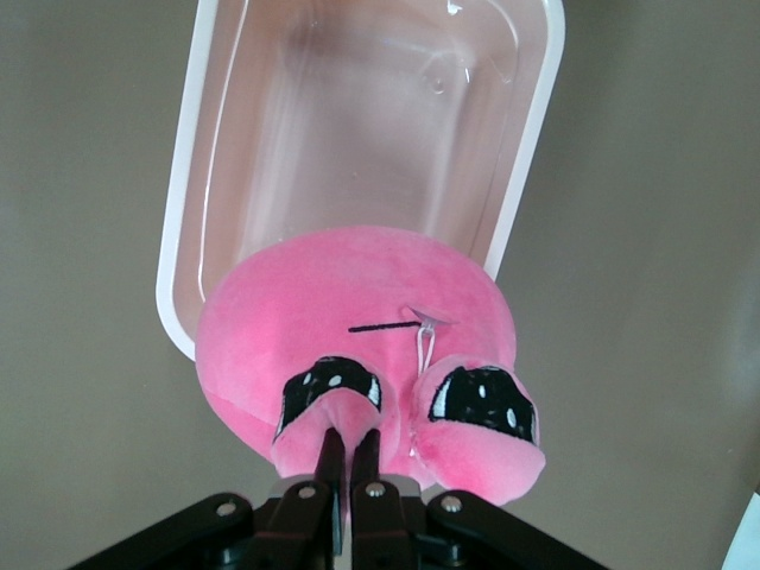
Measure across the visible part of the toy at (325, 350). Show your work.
Real size ≈ 14.9 cm
Edges: (197, 334), (514, 374)
Apparent size = √((514 − 197)² + (374 − 334)²) = 320 px
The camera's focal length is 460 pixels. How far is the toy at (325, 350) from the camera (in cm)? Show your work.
Depth = focal length × real size ÷ apparent size = 460 × 14.9 ÷ 320 = 21.4 cm
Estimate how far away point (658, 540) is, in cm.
56.4
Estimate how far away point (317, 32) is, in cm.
40.7
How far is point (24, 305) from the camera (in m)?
0.46
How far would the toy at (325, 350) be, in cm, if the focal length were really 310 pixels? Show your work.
Depth = focal length × real size ÷ apparent size = 310 × 14.9 ÷ 320 = 14.4 cm
